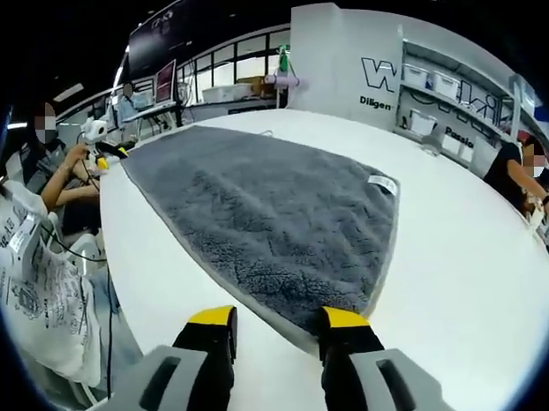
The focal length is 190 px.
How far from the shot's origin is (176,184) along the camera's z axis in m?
0.26

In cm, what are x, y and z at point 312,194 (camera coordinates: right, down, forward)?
(4.7, -1.4, 23.2)

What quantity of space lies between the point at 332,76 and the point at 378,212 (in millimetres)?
2735

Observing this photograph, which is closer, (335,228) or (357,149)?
(335,228)

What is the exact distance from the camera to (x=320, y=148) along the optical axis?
41.6 centimetres

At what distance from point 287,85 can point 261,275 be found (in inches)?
102.63

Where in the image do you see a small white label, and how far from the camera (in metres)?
[383, 183], 0.253 metres

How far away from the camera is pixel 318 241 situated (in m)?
0.17

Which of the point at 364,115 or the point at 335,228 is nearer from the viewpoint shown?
the point at 335,228

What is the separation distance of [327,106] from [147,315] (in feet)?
9.35

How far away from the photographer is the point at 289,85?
7.073 ft

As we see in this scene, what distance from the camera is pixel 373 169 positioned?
0.31 meters

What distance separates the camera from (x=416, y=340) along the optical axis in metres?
0.08

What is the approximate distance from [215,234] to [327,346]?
0.456 feet

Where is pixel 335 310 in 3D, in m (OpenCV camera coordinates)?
(0.036, 0.061, 0.092)

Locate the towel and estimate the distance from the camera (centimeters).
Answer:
(259, 213), 19.6 centimeters

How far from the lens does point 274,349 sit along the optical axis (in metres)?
0.09

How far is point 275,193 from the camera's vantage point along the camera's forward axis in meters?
0.23

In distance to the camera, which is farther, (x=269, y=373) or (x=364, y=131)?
(x=364, y=131)
